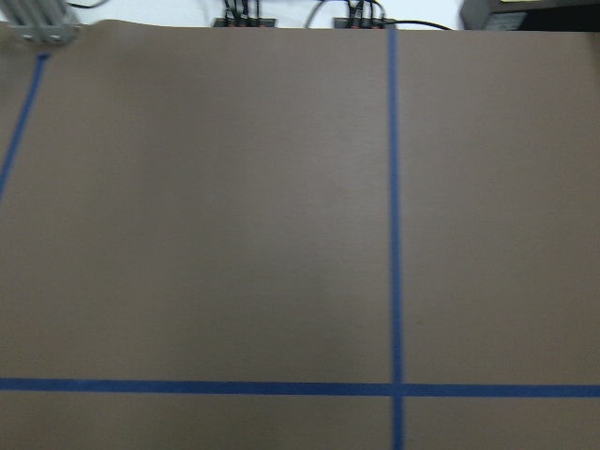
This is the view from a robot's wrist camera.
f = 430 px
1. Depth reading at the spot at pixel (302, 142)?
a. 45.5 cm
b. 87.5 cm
a
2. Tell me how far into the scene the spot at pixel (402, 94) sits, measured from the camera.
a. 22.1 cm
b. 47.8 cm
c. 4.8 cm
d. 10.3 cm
b
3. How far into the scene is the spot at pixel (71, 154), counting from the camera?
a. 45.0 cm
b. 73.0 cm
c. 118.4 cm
a
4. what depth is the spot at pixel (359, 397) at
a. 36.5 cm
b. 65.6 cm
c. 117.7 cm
a
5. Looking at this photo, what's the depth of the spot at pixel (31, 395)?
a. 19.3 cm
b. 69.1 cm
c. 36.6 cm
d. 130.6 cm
c
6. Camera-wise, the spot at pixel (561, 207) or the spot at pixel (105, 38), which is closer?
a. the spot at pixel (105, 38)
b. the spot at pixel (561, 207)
b
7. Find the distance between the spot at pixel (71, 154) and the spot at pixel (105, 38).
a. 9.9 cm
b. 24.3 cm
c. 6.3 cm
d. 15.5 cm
d
